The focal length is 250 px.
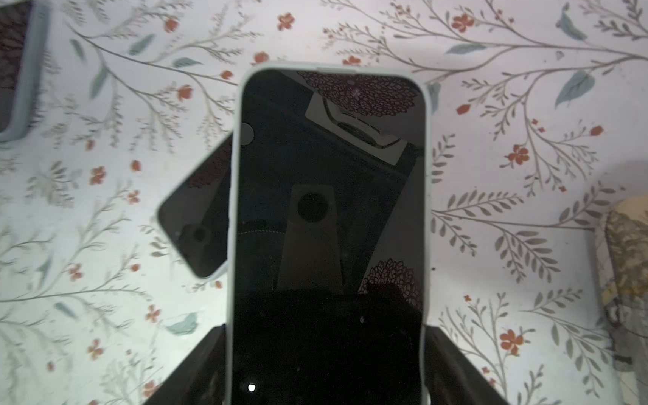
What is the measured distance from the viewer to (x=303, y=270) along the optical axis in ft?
0.302

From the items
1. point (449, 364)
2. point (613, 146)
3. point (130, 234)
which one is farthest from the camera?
point (130, 234)

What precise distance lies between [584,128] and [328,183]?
20.0 cm

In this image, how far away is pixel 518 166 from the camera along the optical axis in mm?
176

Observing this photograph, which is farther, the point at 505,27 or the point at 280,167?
the point at 505,27

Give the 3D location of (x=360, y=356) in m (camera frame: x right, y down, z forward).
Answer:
(0.013, 0.052, 0.092)

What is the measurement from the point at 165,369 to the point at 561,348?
0.886 ft

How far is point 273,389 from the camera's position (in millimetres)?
87

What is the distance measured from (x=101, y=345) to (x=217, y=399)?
190mm

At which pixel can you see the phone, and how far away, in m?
(328,213), 0.094 m

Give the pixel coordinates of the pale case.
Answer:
[326, 69]

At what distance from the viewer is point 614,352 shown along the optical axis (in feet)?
0.485

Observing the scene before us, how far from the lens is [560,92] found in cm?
18.0

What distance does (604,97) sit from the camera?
17.4 cm

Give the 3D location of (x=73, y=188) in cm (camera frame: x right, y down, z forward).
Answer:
(-23.1, -1.2, 23.6)

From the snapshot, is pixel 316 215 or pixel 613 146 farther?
pixel 613 146

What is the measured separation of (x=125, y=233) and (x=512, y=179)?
1.007 feet

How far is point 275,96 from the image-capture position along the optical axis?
0.316 ft

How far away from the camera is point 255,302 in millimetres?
89
